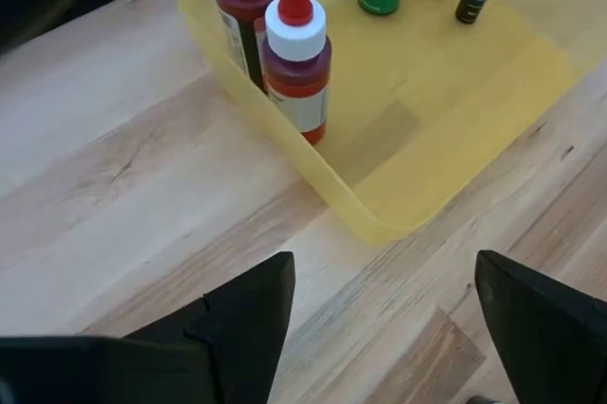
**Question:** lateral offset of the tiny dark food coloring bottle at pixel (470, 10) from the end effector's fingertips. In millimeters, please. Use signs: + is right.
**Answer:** 81

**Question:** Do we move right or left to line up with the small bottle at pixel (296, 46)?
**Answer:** left

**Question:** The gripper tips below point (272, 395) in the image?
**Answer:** no

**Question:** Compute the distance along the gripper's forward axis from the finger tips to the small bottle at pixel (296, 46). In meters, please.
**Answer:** 0.078

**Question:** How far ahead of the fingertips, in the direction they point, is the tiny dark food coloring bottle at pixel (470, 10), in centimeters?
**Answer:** 23.2

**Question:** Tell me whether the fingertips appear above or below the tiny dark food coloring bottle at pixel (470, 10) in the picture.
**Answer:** below

